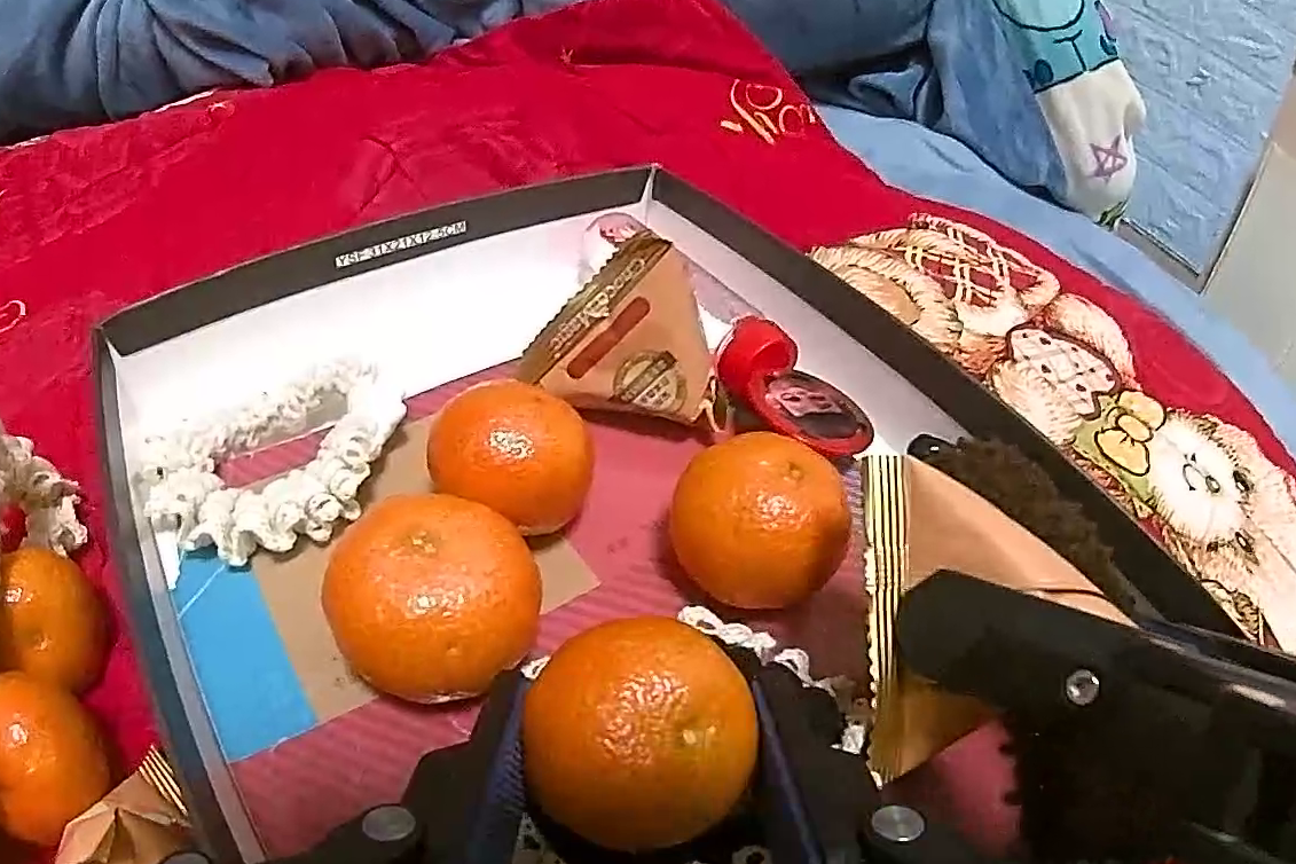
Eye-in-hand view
The span of the mandarin from edge to edge is 36 millimeters.
The red blanket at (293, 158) appears at a camera distance of 303 millimeters.
The estimated distance from the mandarin at (639, 731) to the red blanket is 348 millimeters.
Of the mandarin and the black-rimmed box, the one sitting further away is the black-rimmed box.
